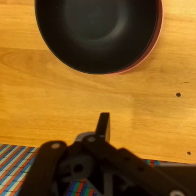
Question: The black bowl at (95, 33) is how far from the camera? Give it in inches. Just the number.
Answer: 14.1

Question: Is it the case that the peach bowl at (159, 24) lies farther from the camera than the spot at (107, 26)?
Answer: no

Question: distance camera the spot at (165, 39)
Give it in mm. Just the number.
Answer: 344

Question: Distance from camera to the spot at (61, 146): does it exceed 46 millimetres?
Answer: yes

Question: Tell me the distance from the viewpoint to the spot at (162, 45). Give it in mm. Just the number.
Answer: 348

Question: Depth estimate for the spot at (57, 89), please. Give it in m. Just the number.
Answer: 0.424

